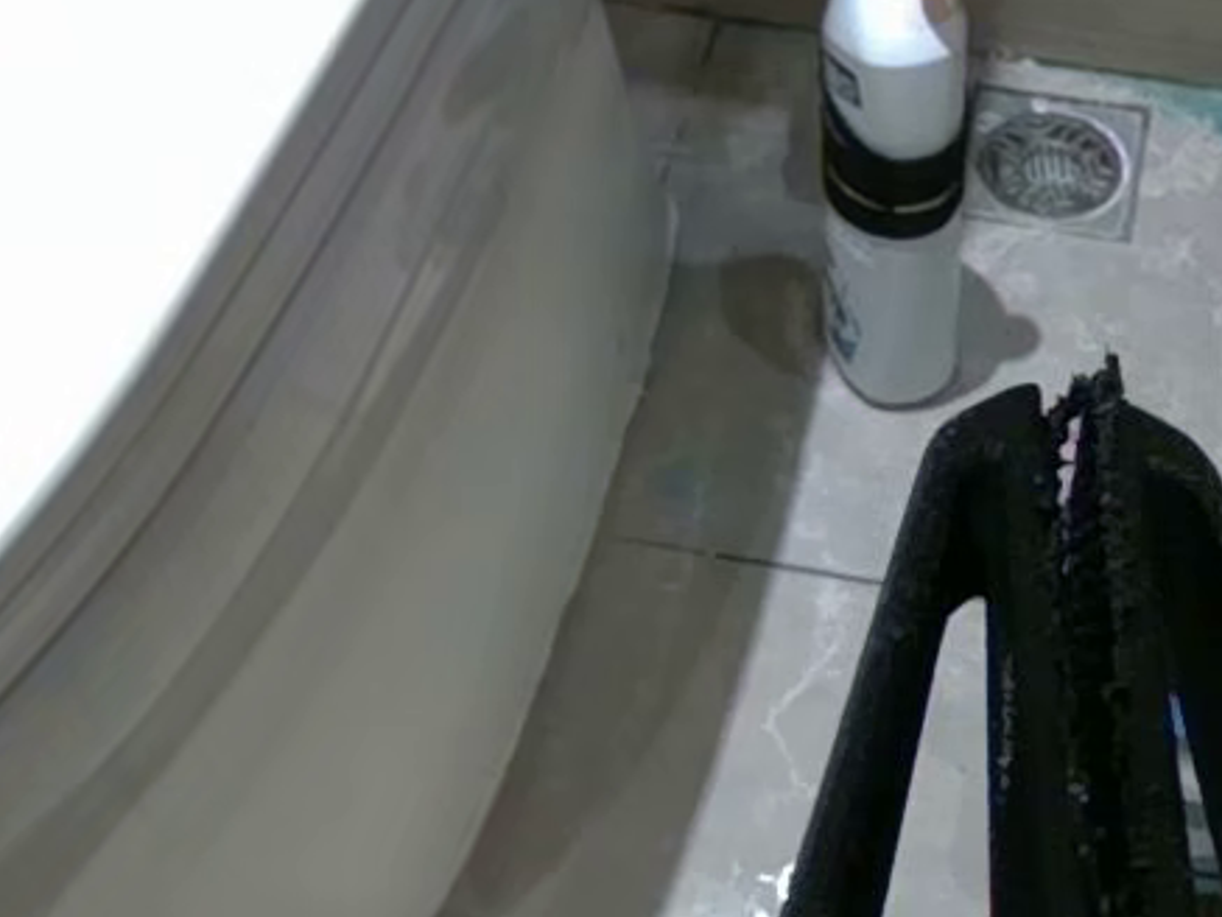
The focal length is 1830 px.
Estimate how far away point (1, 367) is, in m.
0.327
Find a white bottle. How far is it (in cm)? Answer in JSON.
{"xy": [890, 15], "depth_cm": 64.4}
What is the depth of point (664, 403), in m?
0.793
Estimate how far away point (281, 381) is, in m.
0.374
